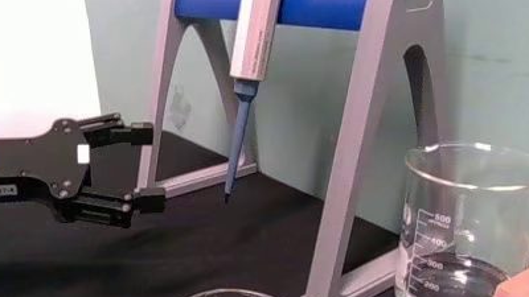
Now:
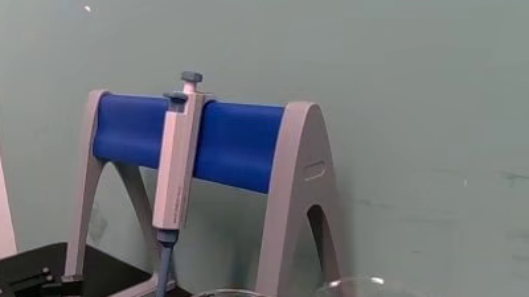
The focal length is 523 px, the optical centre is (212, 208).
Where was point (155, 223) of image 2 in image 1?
[233, 75]
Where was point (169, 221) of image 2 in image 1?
[248, 70]
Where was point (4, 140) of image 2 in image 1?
[95, 28]
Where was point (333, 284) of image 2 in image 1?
[430, 149]
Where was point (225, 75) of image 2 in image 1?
out of view
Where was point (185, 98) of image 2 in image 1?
out of view
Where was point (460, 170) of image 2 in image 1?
out of view
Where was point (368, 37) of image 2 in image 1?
out of view
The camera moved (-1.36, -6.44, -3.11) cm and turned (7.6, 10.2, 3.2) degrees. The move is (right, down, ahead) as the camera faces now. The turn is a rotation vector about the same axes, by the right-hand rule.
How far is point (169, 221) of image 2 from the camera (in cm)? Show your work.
Match in image 1: (248, 70)
Lens distortion: small
Corrected for the turn = (248, 70) rotated by (-7.6, -10.2, -3.2) degrees = (149, 143)
Shift in y = 143 − 221 = -78 px
Pixels from centre = 143 − 208 = -65 px
Depth = (focal length × move down − pixels from centre × move ahead) / shift = (523 × (-6.44) − (-65) × (-3.11)) / (-78) = (-3368.12 − 202.15) / (-78) = -3570.27 / (-78) = 45.8 cm
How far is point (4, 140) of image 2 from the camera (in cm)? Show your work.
Match in image 1: (95, 28)
Lens distortion: small
Corrected for the turn = (95, 28) rotated by (-7.6, -10.2, -3.2) degrees = (-10, 104)
Shift in y = 104 − 140 = -36 px
Pixels from centre = 104 − 208 = -104 px
Depth = (focal length × move down − pixels from centre × move ahead) / shift = (523 × (-6.44) − (-104) × (-3.11)) / (-36) = (-3368.12 − 323.44) / (-36) = -3691.56 / (-36) = 102.5 cm
